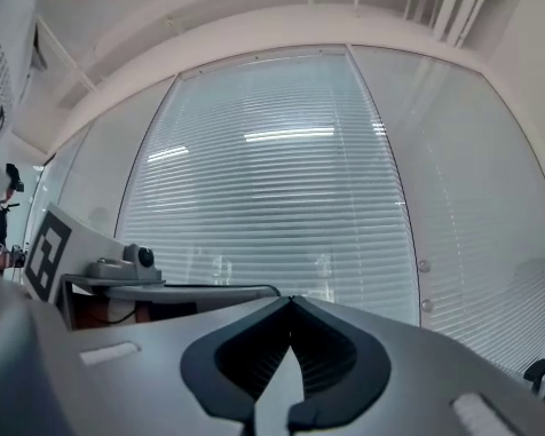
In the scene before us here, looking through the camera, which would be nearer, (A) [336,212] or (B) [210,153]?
(A) [336,212]

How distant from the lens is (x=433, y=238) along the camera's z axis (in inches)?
15.32

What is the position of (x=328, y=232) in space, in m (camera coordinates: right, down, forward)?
(0.153, 0.042, 0.464)

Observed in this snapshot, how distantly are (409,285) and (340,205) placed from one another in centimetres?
30.2

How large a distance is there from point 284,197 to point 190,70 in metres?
1.142

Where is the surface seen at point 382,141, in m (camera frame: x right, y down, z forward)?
(0.383, -0.270, 0.503)

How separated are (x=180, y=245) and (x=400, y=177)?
29.47 inches

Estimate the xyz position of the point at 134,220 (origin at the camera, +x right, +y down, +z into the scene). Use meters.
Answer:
(-0.565, 0.013, 0.621)

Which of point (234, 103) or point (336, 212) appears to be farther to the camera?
point (234, 103)

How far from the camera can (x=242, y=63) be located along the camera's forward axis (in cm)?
79.3

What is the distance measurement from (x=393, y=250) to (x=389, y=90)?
695 mm

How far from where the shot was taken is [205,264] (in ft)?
1.671

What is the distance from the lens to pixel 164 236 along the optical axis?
1.864 feet

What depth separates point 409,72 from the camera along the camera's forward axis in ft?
1.858

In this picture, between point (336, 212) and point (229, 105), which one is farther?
point (229, 105)

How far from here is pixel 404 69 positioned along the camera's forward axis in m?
0.577

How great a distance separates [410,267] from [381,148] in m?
0.398

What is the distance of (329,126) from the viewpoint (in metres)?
0.559

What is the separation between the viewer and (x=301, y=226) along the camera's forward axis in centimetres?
48.3

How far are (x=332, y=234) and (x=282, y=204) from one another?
17.0 centimetres

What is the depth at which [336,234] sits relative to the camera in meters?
0.458
